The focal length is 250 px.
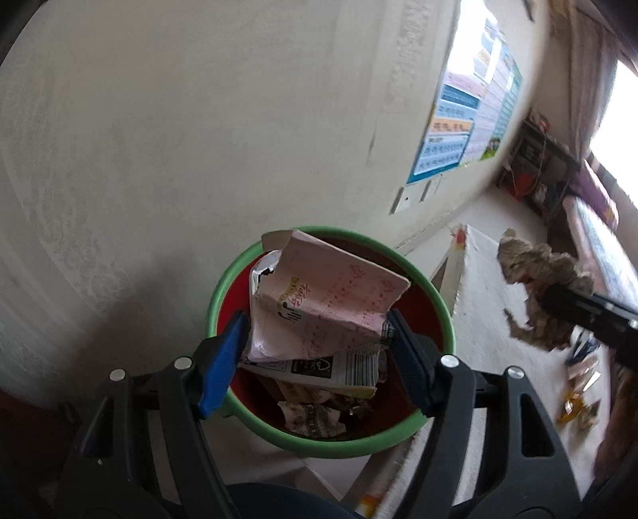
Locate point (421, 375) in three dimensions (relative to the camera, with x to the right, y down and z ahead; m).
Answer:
(0.035, 0.041, 0.069)

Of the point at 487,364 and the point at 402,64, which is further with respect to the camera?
the point at 402,64

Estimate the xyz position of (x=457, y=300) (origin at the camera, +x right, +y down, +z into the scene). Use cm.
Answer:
(18.3, 6.4, 27.9)

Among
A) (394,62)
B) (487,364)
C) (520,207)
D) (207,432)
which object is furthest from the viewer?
(520,207)

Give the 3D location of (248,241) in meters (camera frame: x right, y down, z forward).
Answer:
(-0.108, -0.016, 0.370)

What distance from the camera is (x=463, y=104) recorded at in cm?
52.3

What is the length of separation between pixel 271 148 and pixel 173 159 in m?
0.124

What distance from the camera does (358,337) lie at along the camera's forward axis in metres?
0.104

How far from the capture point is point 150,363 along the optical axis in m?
0.379

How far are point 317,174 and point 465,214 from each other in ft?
4.314

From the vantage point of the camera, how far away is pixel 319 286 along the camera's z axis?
0.370 ft

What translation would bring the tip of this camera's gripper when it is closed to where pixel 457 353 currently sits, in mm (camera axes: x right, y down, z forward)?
(158, 81, 99)

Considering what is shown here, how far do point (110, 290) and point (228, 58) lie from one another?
12.47 inches

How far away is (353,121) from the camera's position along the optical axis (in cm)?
34.1

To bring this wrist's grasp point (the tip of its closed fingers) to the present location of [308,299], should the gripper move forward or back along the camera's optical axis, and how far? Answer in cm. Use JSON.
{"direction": "back", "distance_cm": 2.2}

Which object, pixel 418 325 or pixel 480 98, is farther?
pixel 480 98

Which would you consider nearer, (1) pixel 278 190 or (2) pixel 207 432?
(1) pixel 278 190

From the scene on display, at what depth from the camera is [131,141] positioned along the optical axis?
16.7 cm

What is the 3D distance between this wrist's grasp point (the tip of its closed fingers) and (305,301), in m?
0.027

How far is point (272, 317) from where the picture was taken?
0.107m

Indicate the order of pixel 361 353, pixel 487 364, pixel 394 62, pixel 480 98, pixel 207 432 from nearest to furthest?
pixel 361 353 → pixel 487 364 → pixel 394 62 → pixel 207 432 → pixel 480 98

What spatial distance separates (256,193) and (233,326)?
254 mm

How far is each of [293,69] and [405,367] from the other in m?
0.298

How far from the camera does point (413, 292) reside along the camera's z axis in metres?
0.269

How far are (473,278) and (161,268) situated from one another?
447mm

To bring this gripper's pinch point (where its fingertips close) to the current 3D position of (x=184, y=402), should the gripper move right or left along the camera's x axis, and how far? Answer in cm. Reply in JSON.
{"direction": "left", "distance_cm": 3.7}

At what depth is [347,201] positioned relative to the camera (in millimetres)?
475
